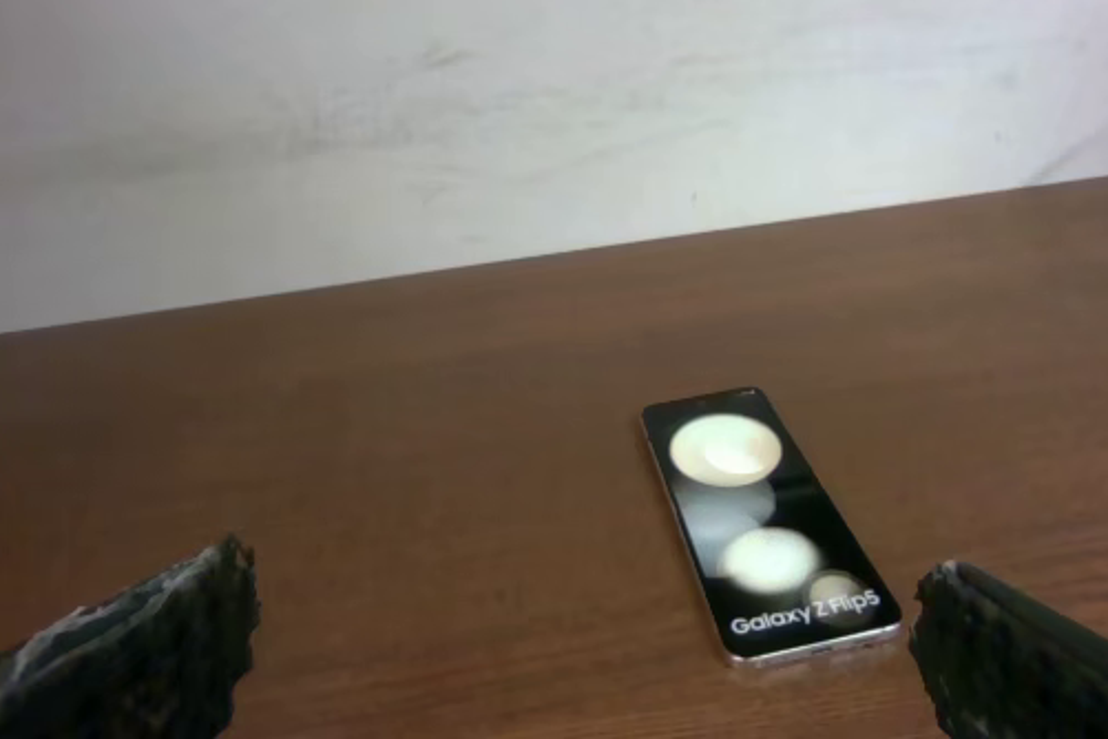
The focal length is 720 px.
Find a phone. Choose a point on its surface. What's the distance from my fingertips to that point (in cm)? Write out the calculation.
Where the fingertips would meet: at (593, 597), depth ≈ 9.5 cm
Phone: at (799, 596), depth ≈ 28.7 cm
Forward = object depth - fingertip depth = 28.7 - 9.5 = 19.2 cm
Right of the fingertips ≈ 8.1 cm
Down from the fingertips ≈ 6.8 cm
Total distance = sqrt(forward^2 + right^2 + down^2) = sqrt(19.2^2 + 8.1^2 + 6.8^2) = 21.9 cm
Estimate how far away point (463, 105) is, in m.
0.550
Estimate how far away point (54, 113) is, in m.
0.521
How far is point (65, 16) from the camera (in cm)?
49.1
